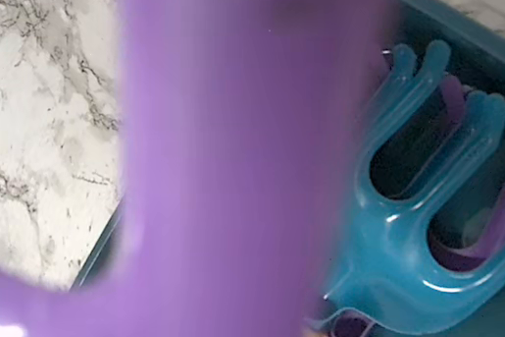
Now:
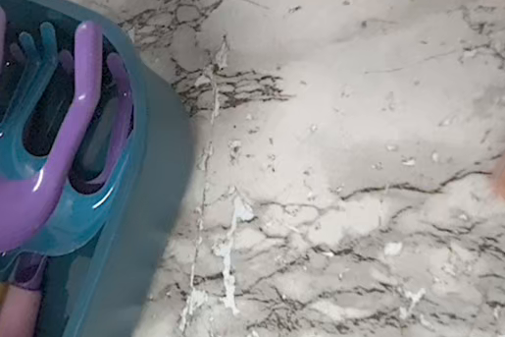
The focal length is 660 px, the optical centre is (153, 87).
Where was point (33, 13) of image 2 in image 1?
[442, 40]
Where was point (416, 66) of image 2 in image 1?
out of view
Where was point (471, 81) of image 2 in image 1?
out of view
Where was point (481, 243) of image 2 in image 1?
out of view
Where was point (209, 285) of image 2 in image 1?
out of view
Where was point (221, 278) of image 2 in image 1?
out of view
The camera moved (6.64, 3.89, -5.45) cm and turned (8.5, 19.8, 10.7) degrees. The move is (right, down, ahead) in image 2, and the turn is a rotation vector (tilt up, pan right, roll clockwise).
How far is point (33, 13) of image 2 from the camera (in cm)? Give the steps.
Same point in image 1: (442, 40)
Lens distortion: small, but non-square pixels can throw off triangulation
Depth ≈ 28.4 cm
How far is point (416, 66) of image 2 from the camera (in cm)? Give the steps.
Same point in image 1: out of view, so can't triangulate
Depth ≈ 26.2 cm
